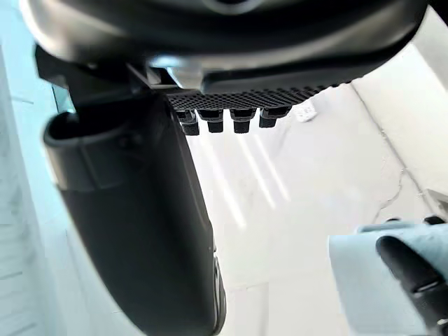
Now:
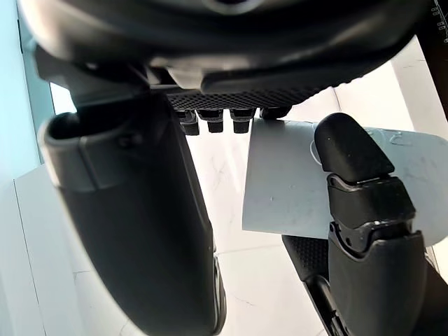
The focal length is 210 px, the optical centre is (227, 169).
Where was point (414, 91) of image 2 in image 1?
out of view
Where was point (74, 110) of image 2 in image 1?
on the gripper
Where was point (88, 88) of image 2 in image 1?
on the gripper
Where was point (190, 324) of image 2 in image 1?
on the gripper
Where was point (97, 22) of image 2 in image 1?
on the gripper
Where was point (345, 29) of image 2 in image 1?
on the gripper
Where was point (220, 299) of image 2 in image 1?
on the gripper
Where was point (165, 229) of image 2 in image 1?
on the gripper
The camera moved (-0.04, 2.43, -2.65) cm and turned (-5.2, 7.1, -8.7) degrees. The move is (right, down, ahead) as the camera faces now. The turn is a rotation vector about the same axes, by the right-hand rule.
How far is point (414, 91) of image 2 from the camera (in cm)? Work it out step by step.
Same point in image 1: out of view, so can't triangulate
Estimated depth ≈ 30.3 cm
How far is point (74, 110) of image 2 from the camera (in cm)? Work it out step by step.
Same point in image 1: it moves with the camera, so can't triangulate
Estimated depth ≈ 4.7 cm
